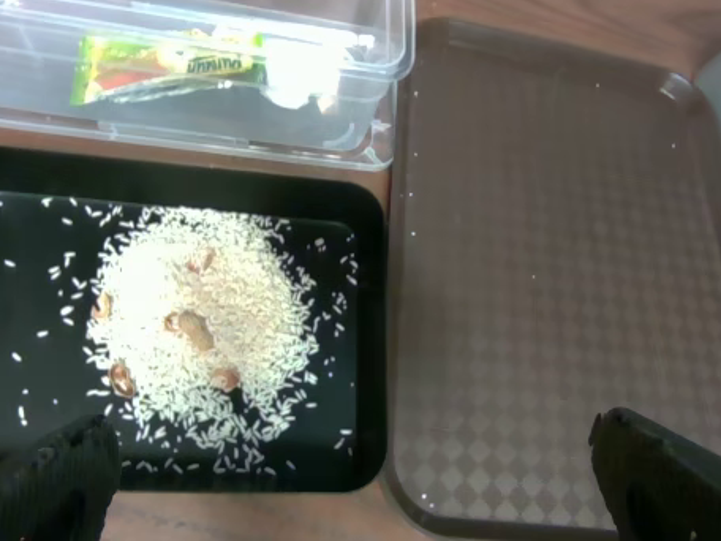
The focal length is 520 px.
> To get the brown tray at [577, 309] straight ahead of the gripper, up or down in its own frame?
Down
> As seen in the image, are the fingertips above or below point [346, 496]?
Above
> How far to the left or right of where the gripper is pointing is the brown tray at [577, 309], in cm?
Right by 16.6 centimeters
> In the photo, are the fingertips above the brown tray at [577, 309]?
No
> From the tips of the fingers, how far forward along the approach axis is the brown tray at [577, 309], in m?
0.251 meters
